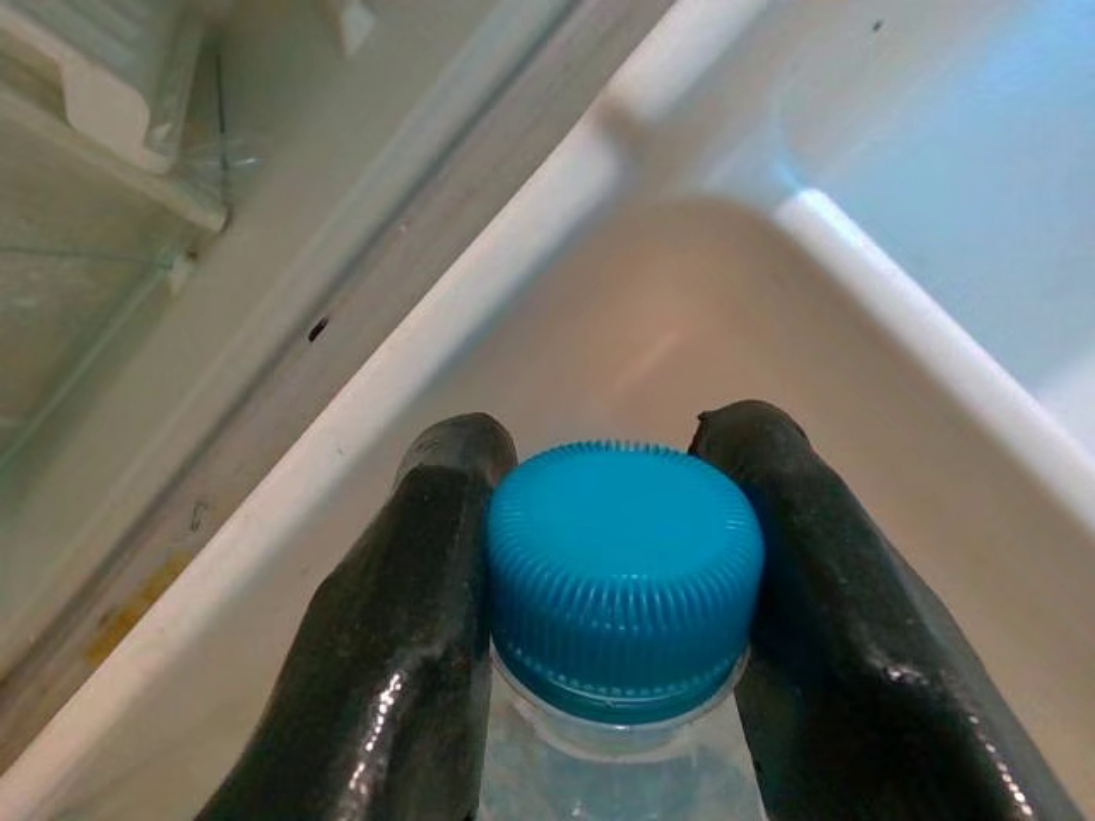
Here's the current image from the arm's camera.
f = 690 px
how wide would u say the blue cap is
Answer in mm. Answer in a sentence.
It's about 26 mm across.
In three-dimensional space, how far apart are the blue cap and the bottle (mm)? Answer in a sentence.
It's about 11 mm.
